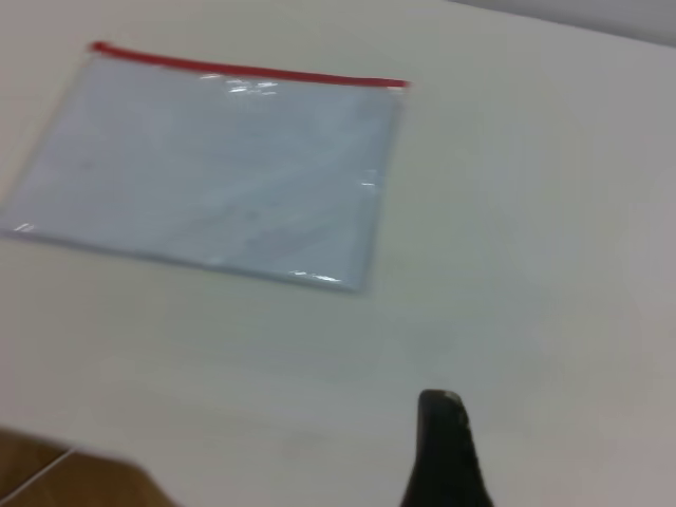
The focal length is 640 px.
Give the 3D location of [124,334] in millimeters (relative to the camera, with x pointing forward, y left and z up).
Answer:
(497, 160, -58)

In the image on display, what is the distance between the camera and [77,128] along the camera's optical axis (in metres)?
0.60

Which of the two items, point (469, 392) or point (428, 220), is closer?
point (469, 392)

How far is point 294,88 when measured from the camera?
64.2 cm

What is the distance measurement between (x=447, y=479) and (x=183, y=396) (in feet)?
1.33

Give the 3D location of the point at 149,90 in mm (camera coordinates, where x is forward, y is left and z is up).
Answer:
(631, 178, 165)

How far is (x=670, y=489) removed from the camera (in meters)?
0.45

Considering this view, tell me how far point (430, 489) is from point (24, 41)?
70.1 cm

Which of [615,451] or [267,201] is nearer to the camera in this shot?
[615,451]

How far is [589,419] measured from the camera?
479mm

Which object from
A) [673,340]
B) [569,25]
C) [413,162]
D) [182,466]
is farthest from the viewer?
[569,25]

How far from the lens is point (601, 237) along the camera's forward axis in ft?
1.86

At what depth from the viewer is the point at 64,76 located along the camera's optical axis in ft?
2.08

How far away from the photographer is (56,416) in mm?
462

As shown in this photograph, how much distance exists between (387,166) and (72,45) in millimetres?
346

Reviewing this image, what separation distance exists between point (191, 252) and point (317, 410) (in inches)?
6.71

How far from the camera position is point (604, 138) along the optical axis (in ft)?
2.06
